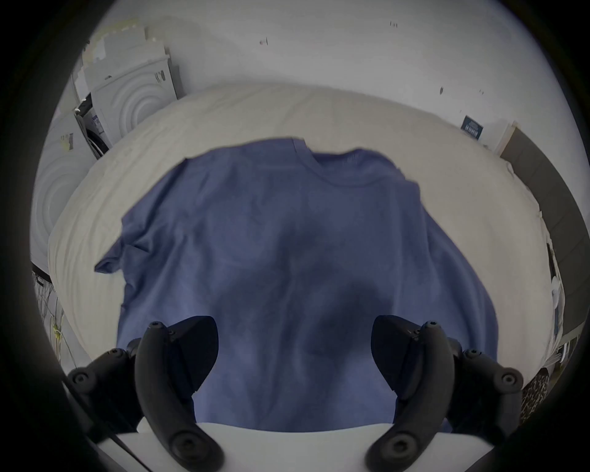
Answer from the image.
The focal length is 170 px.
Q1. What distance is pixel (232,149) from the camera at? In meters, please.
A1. 0.258

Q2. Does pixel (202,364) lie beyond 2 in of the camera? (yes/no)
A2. Yes.

